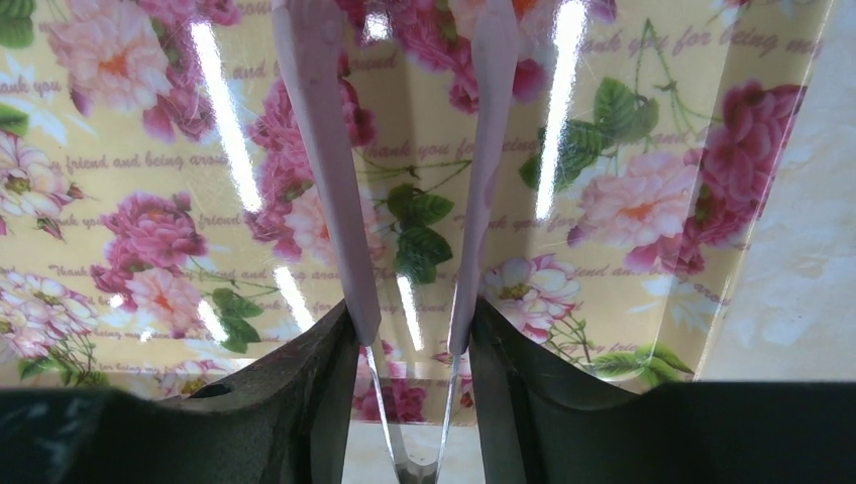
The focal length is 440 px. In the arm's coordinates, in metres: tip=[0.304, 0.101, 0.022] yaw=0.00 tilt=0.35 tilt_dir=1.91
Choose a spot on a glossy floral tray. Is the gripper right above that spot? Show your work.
Glossy floral tray: pixel (168, 261)
Where the gripper would land: (418, 297)
Gap right in the image ≈ -0.091 m
Gap up in the image ≈ 0.007 m
Image right, in the arm's axes = (cos(yaw), sin(yaw)) = (cos(0.00), sin(0.00)) = (1.000, 0.000)
Image up, in the arm's axes = (-sin(yaw), cos(yaw)) = (0.000, 1.000)
Move = gap right * image right + gap up * image up = -0.091 * (1.000, 0.000) + 0.007 * (0.000, 1.000) = (-0.091, 0.007) m
New position = tip + move = (0.304, 0.101) + (-0.091, 0.007) = (0.213, 0.108) m
Distance to move = sqrt((-0.091)^2 + 0.007^2) = 0.091 m
Lined up (within 0.02 m)? 0.091 >= 0.02, so no
